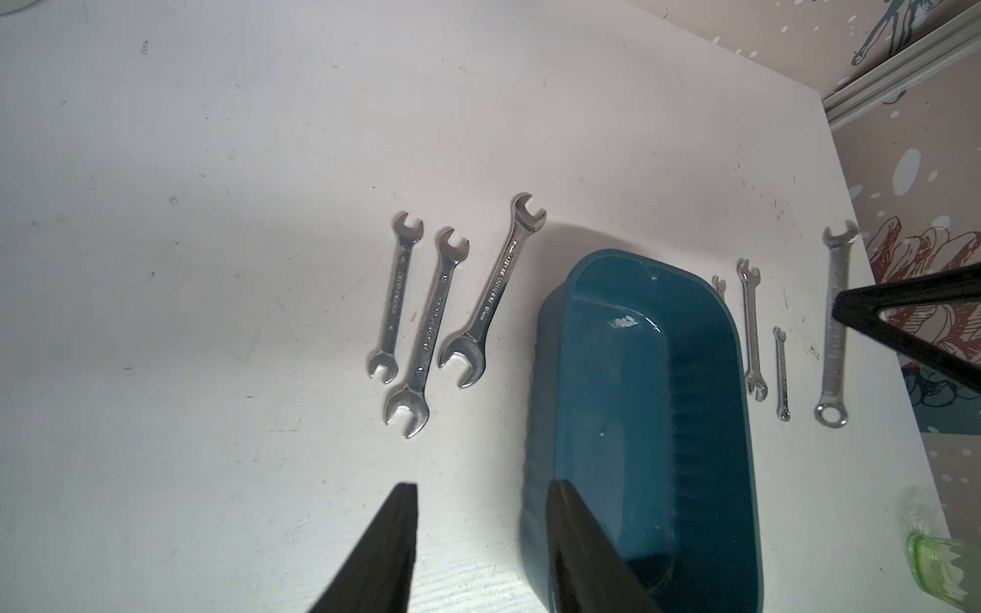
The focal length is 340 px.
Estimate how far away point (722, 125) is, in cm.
46.6
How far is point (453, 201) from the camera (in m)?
0.293
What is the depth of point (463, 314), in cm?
27.3
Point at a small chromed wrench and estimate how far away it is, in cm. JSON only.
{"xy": [406, 397], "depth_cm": 24.0}
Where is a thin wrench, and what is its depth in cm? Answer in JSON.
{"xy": [747, 275], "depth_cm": 40.7}
